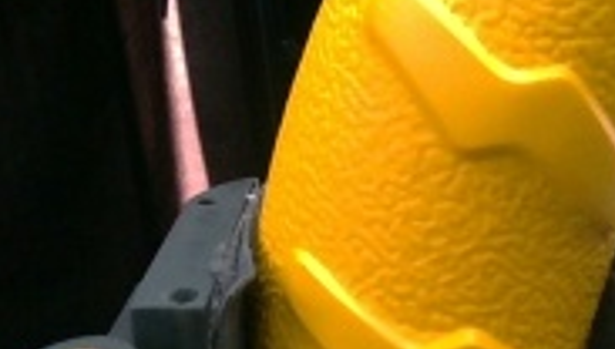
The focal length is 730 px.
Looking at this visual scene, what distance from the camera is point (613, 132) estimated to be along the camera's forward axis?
0.068 m

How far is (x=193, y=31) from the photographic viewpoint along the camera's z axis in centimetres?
154.7

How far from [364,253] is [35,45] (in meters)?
1.348

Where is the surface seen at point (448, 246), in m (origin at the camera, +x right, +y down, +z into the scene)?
(0.014, 0.007, 0.070)

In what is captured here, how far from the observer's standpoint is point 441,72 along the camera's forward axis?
67 millimetres

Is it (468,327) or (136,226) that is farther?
(136,226)

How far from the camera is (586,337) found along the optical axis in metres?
0.078

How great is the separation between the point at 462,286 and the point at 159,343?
31 mm

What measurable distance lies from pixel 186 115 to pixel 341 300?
1.535 metres

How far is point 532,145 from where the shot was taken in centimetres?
6.7

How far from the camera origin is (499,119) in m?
0.066

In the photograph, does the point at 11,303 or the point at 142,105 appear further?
the point at 142,105

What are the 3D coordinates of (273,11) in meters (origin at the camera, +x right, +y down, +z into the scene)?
(-0.067, -0.337, 1.530)

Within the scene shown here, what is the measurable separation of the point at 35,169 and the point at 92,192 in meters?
0.127

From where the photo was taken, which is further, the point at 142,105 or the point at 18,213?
the point at 142,105

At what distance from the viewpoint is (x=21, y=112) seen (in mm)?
1307

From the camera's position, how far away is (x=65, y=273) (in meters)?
1.403

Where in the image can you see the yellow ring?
[478,199]
